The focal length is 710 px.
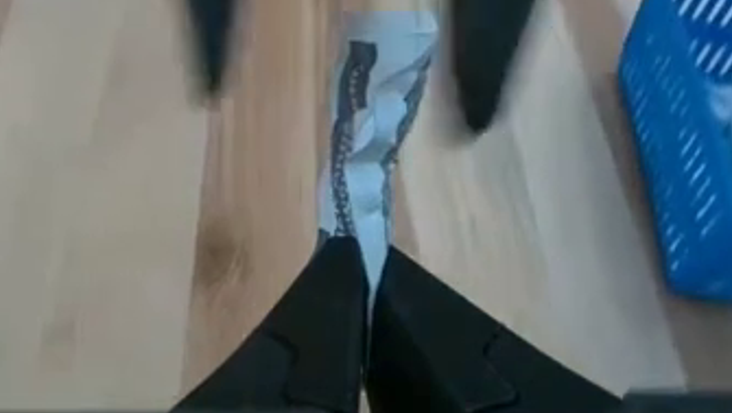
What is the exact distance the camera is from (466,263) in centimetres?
26.9

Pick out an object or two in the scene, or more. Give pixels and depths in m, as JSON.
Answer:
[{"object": "packet", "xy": [376, 143], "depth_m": 0.103}]

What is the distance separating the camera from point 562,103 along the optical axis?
33.1cm

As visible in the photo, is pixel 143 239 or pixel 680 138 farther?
pixel 680 138

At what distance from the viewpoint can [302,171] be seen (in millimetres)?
274

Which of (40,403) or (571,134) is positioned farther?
(571,134)

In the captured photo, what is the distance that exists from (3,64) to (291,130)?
11.8 centimetres

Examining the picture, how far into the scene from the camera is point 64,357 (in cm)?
21.3

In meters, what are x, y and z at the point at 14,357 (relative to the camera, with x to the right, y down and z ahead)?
(-0.106, 0.046, 0.209)

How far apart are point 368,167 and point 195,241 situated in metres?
0.156

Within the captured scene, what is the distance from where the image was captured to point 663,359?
0.266m

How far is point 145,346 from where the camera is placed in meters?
0.221

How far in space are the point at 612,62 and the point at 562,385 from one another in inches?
12.52

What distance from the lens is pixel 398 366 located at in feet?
0.268

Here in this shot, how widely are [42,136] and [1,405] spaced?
0.100 meters

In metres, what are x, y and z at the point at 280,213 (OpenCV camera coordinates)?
(-0.032, 0.002, 0.261)

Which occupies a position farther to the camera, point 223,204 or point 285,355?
point 223,204

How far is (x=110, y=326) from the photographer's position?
0.727 feet
